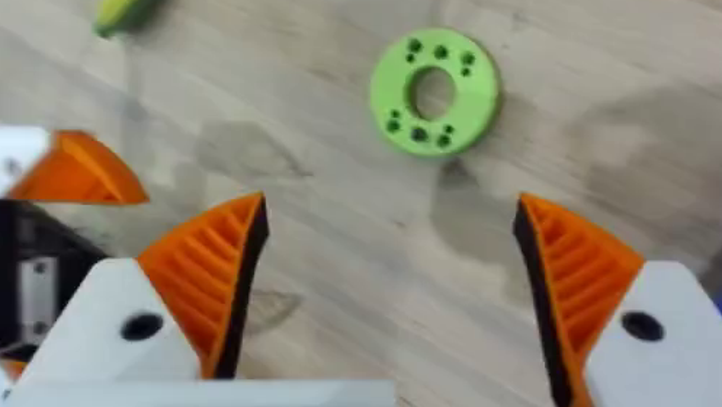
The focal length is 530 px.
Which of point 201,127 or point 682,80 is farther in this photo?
point 201,127

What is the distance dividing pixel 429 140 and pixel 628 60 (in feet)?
0.441

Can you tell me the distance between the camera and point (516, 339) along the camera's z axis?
385 millimetres

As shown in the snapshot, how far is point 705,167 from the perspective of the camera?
31.3 centimetres

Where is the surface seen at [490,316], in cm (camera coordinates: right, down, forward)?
(9.4, 8.2, 39.0)

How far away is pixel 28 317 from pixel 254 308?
7.23 inches

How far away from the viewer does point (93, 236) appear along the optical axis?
0.552m

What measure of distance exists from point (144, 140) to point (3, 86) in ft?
0.650

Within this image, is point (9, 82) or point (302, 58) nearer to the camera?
point (302, 58)

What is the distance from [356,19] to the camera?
0.387 metres

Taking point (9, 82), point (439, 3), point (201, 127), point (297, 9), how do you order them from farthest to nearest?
1. point (9, 82)
2. point (201, 127)
3. point (297, 9)
4. point (439, 3)

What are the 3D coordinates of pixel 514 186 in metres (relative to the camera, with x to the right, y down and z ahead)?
(0.106, -0.012, 0.363)

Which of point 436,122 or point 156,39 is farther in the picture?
point 156,39

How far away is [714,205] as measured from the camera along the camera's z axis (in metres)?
0.315

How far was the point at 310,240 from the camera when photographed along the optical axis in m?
0.443

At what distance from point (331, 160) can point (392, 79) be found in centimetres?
8.7

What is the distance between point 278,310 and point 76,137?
23.3 cm

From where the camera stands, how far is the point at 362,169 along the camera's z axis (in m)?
0.410

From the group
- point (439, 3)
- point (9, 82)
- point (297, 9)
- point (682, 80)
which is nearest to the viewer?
point (682, 80)

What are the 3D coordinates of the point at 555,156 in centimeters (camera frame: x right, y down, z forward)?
(12.9, -3.1, 34.7)

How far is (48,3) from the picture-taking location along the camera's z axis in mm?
516

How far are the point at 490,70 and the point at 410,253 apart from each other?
0.491ft

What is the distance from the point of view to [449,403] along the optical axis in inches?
16.47
